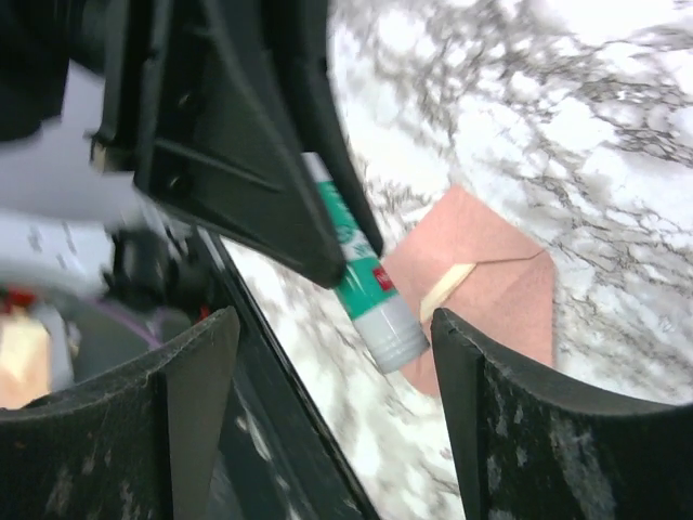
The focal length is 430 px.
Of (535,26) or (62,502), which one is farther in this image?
(535,26)

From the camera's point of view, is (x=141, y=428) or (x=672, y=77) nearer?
(x=141, y=428)

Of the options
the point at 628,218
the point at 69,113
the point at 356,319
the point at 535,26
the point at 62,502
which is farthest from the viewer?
the point at 69,113

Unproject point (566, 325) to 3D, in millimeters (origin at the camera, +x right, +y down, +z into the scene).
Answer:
(170, 49, 331)

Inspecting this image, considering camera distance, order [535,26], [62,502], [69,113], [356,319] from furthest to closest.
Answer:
[69,113], [535,26], [356,319], [62,502]

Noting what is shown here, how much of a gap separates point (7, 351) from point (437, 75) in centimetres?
87.5

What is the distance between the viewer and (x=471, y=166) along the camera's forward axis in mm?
411

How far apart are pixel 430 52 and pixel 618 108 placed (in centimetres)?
21.3

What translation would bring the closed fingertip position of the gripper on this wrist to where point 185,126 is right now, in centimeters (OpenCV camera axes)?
(-5.4, -6.9, 0.5)

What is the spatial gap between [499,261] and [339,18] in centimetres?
41.9

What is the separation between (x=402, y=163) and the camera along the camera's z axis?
0.457 metres

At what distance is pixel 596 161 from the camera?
350 mm

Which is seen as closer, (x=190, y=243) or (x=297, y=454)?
(x=297, y=454)

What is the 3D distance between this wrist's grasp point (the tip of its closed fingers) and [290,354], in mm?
339

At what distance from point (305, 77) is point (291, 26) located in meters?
0.018

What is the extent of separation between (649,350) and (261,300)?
390 mm

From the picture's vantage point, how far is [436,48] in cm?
47.2

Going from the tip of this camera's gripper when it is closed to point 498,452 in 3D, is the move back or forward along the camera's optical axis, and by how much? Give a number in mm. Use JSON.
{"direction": "back", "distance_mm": 67}

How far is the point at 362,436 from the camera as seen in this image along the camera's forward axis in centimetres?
40.1

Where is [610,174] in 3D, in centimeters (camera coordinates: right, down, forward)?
(21.2, -7.2, 34.2)

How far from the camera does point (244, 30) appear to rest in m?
0.133

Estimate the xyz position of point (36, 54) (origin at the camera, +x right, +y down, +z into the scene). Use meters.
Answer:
(-0.149, -0.099, 0.199)

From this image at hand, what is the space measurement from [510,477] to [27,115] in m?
0.257

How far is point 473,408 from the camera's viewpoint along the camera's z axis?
98 millimetres

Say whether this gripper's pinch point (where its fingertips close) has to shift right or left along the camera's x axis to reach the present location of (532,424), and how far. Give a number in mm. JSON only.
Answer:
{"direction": "right", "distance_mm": 35}

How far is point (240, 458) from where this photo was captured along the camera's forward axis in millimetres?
469

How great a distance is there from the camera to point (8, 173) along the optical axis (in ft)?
2.012
